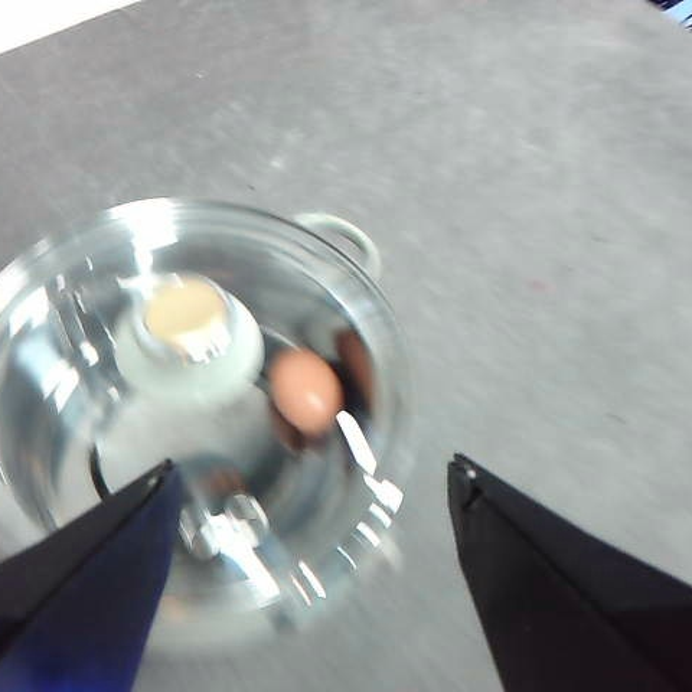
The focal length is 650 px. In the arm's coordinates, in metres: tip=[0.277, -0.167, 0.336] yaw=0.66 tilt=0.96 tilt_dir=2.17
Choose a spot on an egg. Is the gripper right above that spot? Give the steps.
Egg: at (304, 381)
Where the gripper would land: (271, 690)
Error right in the picture ≈ 0.013 m
Error up in the picture ≈ 0.166 m
Picture right, in the arm's axes = (cos(yaw), sin(yaw)) = (cos(0.66), sin(0.66)) = (0.790, 0.613)
Picture up, in the arm's axes = (-sin(yaw), cos(yaw)) = (-0.613, 0.790)
Move = error right * picture right + error up * picture up = 0.013 * (0.790, 0.613) + 0.166 * (-0.613, 0.790) = (-0.091, 0.139) m
Goal = tip + move = (0.277, -0.167) + (-0.091, 0.139) = (0.186, -0.028) m
Length of the move = sqrt((-0.091)^2 + 0.139^2) = 0.166 m
Lined up (within 0.02 m)? 0.166 >= 0.02, so no
